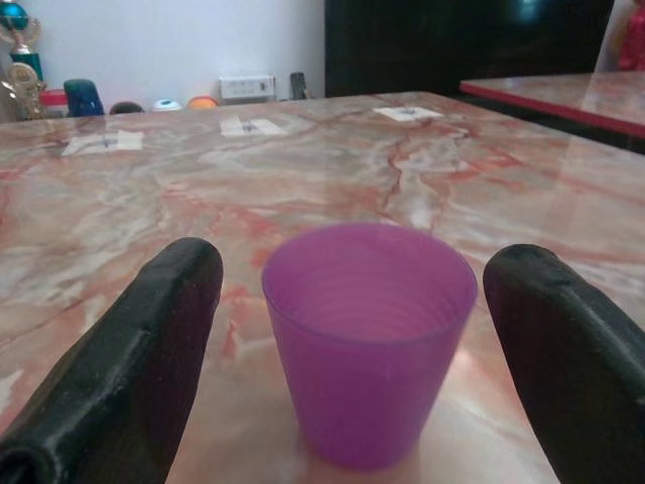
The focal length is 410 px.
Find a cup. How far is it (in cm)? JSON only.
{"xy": [348, 360], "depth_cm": 11.7}
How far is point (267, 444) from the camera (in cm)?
17.2
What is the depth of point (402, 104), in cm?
81.5
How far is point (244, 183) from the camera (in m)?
0.44
